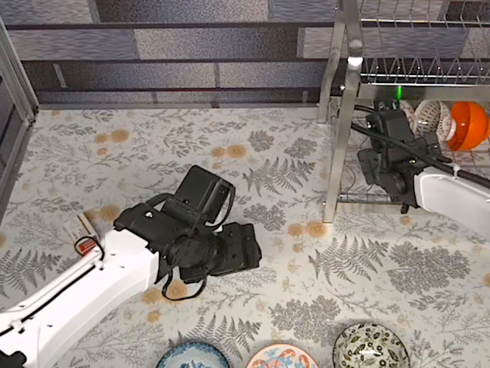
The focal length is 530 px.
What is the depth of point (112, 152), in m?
1.157
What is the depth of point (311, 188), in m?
1.095
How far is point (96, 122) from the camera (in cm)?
120.8
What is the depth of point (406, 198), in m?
0.764
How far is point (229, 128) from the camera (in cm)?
120.2
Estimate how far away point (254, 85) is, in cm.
123.3
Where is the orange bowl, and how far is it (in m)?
(474, 121), 1.064 m
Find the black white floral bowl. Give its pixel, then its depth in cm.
(371, 361), 86.1 cm
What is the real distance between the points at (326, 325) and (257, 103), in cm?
56.1
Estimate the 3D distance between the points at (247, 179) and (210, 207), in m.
0.434
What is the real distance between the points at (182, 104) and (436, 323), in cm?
73.0
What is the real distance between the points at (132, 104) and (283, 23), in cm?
41.6
